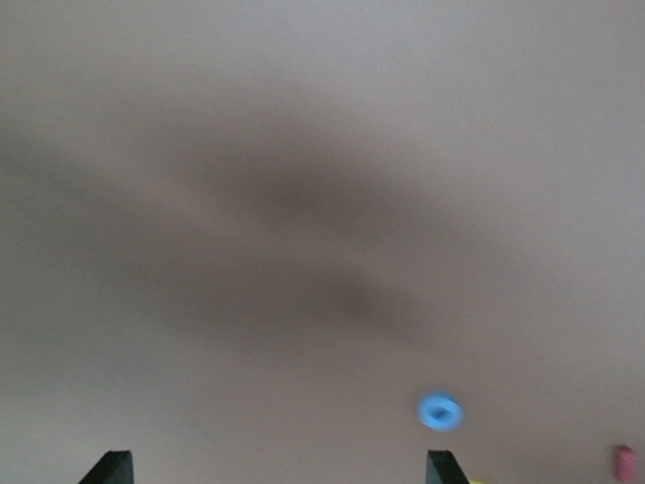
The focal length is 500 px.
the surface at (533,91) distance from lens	25.3 cm
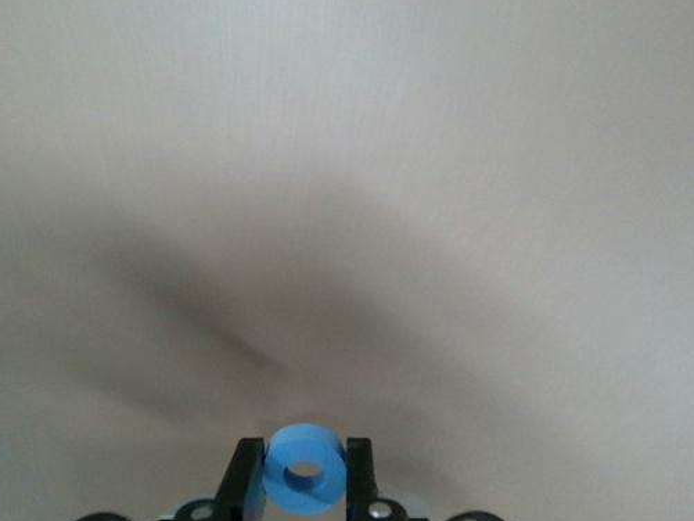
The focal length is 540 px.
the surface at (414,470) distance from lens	18.9 cm
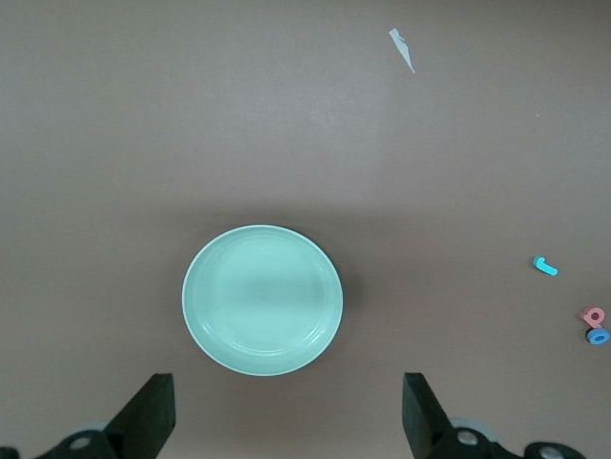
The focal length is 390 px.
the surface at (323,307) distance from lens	49.6 cm
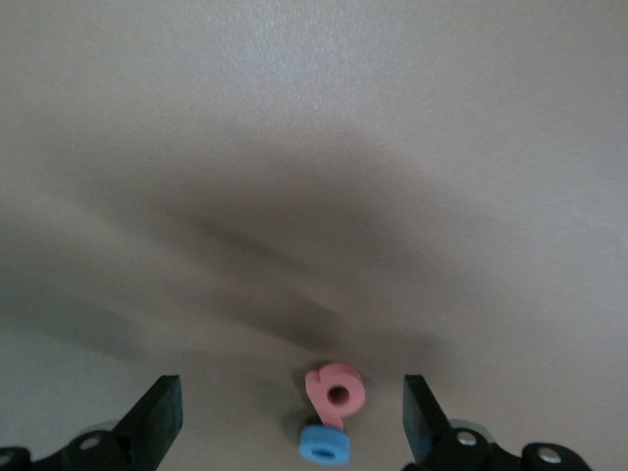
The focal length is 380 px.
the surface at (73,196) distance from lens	14.8 cm
